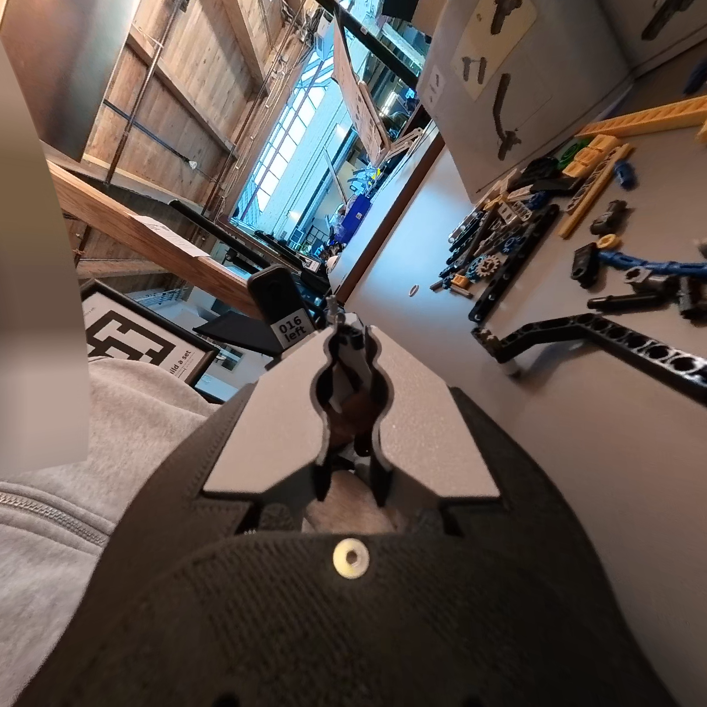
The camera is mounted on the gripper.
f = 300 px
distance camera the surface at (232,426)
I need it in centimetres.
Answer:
about 7.9 centimetres
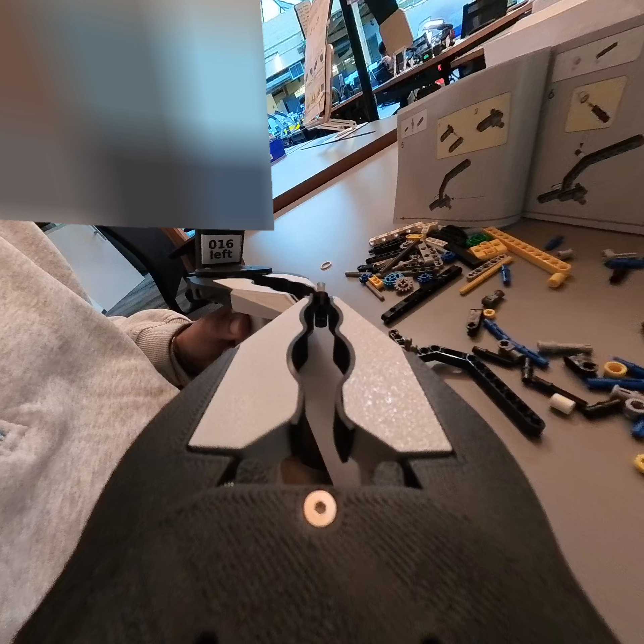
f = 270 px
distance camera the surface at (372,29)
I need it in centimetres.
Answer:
about 459.3 centimetres
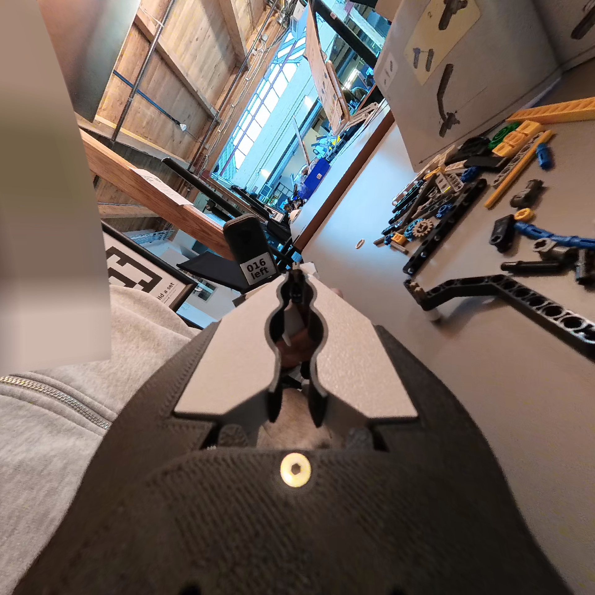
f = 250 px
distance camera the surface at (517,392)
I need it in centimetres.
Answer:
about 9.8 centimetres
